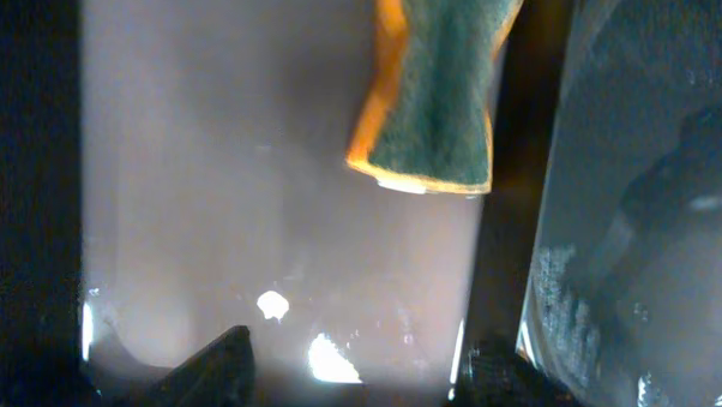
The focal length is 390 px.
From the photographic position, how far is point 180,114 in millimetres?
163

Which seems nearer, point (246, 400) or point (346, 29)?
point (246, 400)

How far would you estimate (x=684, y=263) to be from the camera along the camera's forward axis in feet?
0.594

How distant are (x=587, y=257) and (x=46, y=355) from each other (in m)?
0.239

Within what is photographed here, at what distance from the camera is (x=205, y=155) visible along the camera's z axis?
0.543 feet

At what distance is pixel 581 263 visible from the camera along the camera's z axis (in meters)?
0.177

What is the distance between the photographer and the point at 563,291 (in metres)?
0.178

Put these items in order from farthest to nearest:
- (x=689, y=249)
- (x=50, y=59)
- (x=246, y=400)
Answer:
(x=689, y=249), (x=50, y=59), (x=246, y=400)

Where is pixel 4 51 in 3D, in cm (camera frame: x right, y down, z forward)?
(-13.3, -5.7, 14.6)

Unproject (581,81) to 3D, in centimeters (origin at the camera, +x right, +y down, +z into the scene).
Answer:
(9.5, -5.3, 16.7)

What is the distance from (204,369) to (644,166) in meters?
0.193

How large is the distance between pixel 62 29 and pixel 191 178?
0.075 m

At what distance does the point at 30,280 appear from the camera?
154 mm

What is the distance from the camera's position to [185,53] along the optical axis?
16.0 cm

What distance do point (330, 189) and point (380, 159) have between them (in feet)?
0.124

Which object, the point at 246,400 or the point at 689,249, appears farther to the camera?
the point at 689,249

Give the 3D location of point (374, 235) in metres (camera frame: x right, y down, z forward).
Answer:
(0.006, 0.014, 0.173)

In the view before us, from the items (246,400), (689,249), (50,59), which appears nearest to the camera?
(246,400)

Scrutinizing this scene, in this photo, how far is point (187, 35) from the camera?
0.159m

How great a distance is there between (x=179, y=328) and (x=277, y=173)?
0.084m

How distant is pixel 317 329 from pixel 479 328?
2.88 inches

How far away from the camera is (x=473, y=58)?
0.445ft
